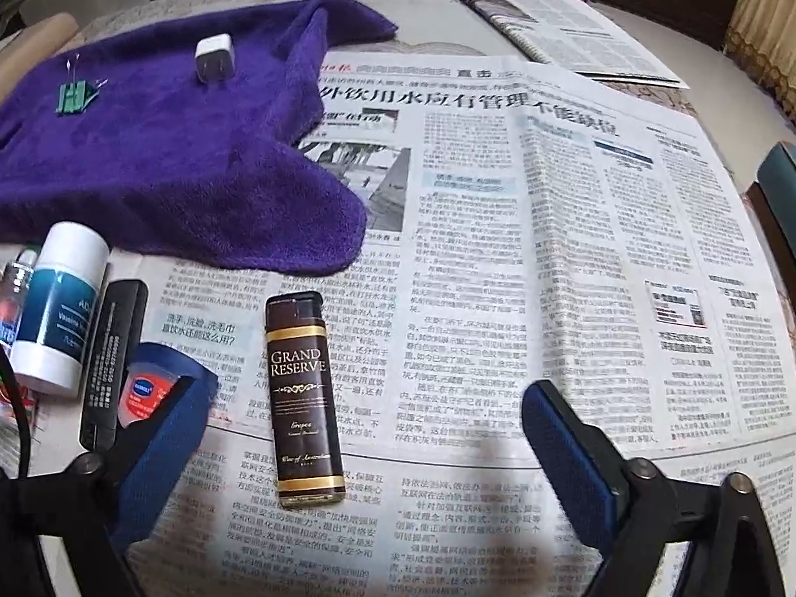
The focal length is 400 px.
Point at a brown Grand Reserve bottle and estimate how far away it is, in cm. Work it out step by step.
Position in the image: (306, 390)
Edge pixels: (269, 403), (333, 396)
Span in pixels = √((333 - 269)² + (403 - 396)²) = 64 px
Actual span ≈ 2.2 cm
Distance from the camera = focal length · actual span / span in pixels = 400 · 2.2 / 64 = 13.8 cm
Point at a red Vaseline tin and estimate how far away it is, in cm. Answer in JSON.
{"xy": [150, 390], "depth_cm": 12.3}
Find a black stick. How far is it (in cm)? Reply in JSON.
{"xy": [114, 361], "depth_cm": 13.7}
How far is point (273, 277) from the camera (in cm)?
16.9
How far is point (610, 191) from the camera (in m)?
0.190
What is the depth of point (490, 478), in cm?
12.2
